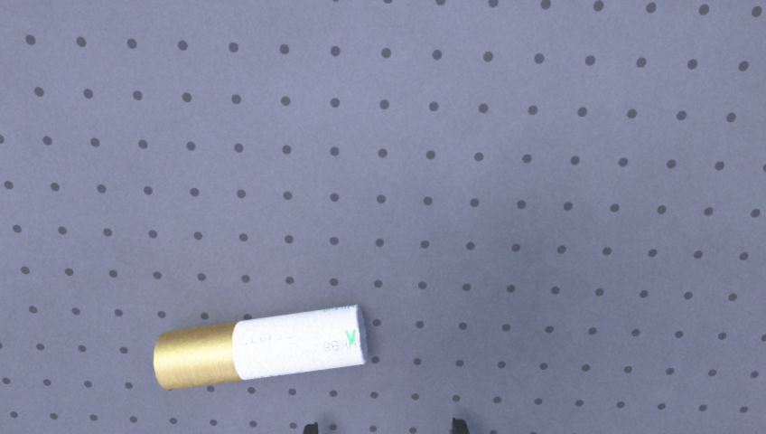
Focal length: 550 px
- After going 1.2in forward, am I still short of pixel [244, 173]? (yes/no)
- No.
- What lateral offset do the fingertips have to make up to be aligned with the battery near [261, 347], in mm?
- Left by 29mm.
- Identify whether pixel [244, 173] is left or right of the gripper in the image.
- Left.
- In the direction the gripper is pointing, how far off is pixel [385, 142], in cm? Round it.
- 1cm.
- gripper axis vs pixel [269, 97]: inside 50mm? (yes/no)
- No.
